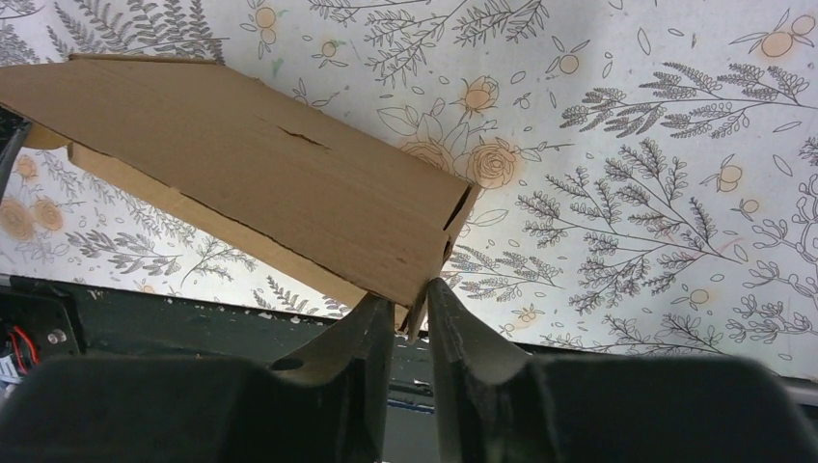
<question>How far am I from the box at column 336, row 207, measured at the fingertips?</question>
<answer>roughly 0.038 meters</answer>
<question>How far in front of the end effector tip, along its axis, is the floral cloth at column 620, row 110?</question>
<answer>roughly 0.104 meters</answer>
<question>Where does the floral cloth sit laterally compared with the fingertips?</question>
<answer>0.107 meters to the right</answer>
